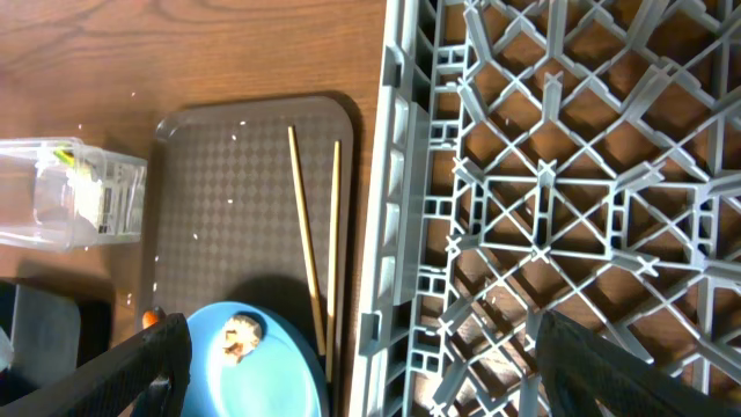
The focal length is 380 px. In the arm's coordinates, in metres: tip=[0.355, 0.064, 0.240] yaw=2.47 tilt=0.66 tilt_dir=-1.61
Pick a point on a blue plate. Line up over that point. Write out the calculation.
Blue plate: at (273, 386)
Where the gripper would land: (486, 273)
Error right in the picture ≈ -0.217 m
Error up in the picture ≈ -0.126 m
Picture right, in the arm's axes = (cos(yaw), sin(yaw)) = (cos(2.47), sin(2.47)) = (-0.783, 0.622)
Picture up, in the arm's axes = (-sin(yaw), cos(yaw)) = (-0.622, -0.783)
Move = error right · picture right + error up · picture up = -0.217 · (-0.783, 0.622) + (-0.126) · (-0.622, -0.783) = (0.248, -0.036) m
Target = tip + move = (0.355, 0.064) + (0.248, -0.036) = (0.603, 0.028) m
Length of the move = √(0.248² + (-0.036)²) = 0.251 m
Already lined up (within 0.02 m)? 0.251 ≥ 0.02, so no
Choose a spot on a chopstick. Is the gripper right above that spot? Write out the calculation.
Chopstick: at (309, 264)
Where the gripper would land: (486, 273)
Error right in the picture ≈ -0.172 m
Error up in the picture ≈ 0.003 m
Picture right, in the arm's axes = (cos(yaw), sin(yaw)) = (cos(2.47), sin(2.47)) = (-0.783, 0.622)
Picture up, in the arm's axes = (-sin(yaw), cos(yaw)) = (-0.622, -0.783)
Move = error right · picture right + error up · picture up = -0.172 · (-0.783, 0.622) + 0.003 · (-0.622, -0.783) = (0.133, -0.109) m
Target = tip + move = (0.355, 0.064) + (0.133, -0.109) = (0.488, -0.045) m
Length of the move = √(0.133² + (-0.109)²) = 0.172 m
Lined up (within 0.02 m)? 0.172 ≥ 0.02, so no
